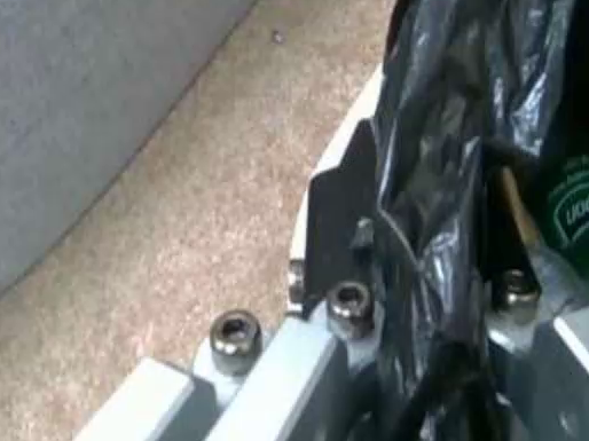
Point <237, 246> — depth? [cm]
approx. 43.0 cm
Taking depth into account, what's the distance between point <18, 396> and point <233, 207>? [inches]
approx. 7.1 in
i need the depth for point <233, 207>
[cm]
approx. 44.3 cm
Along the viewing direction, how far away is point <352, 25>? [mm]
approx. 488 mm
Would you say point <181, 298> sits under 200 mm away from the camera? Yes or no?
no
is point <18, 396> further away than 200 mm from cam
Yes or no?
yes
